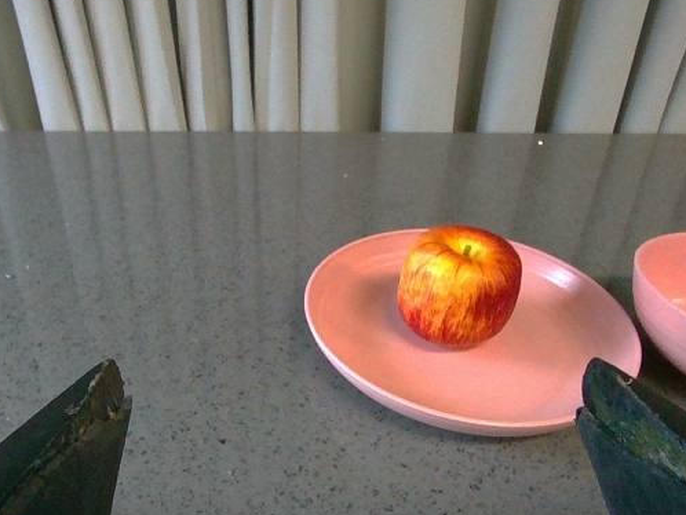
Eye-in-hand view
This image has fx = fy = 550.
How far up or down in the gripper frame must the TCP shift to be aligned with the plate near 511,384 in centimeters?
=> Down 15.0 cm
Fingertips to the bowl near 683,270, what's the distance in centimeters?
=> 35.9 cm
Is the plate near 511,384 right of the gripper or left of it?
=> Right
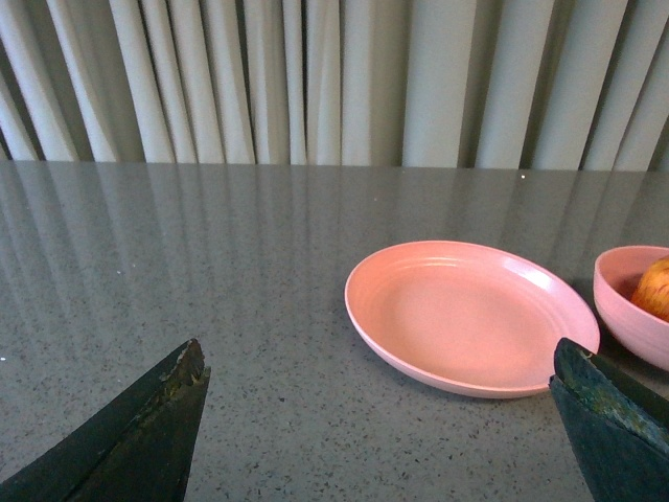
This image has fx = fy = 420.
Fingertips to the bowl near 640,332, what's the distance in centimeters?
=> 26.7 cm
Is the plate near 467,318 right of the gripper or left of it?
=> Right
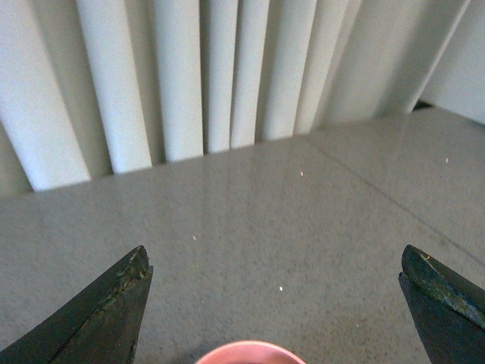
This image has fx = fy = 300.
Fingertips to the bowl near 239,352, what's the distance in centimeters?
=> 19.8 cm
